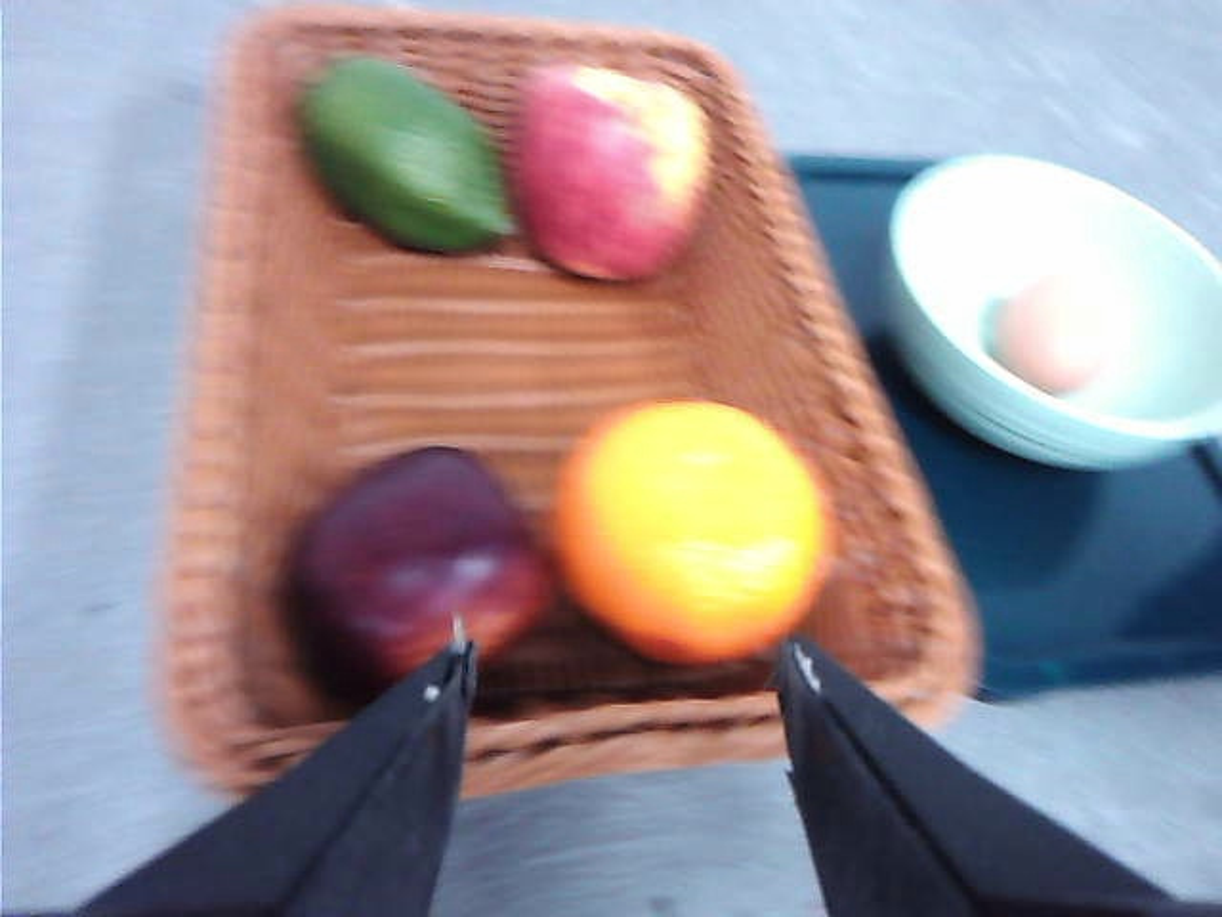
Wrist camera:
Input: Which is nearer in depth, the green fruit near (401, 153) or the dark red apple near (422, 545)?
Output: Going with the dark red apple.
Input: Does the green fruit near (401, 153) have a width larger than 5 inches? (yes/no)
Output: No
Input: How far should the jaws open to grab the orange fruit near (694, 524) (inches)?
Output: Looks like 2.9 inches.
